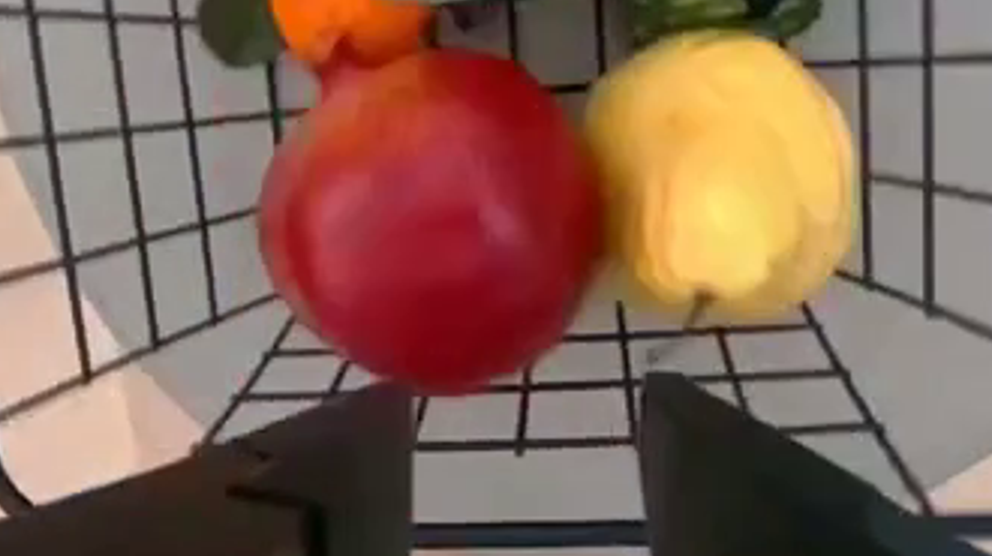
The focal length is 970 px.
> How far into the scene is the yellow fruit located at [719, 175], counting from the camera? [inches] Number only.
7.7
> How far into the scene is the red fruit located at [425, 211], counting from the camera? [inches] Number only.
7.8
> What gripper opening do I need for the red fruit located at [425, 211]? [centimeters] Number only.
7.2
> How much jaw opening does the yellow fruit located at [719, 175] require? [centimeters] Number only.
5.0
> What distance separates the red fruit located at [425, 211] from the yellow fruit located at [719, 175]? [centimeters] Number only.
6.0
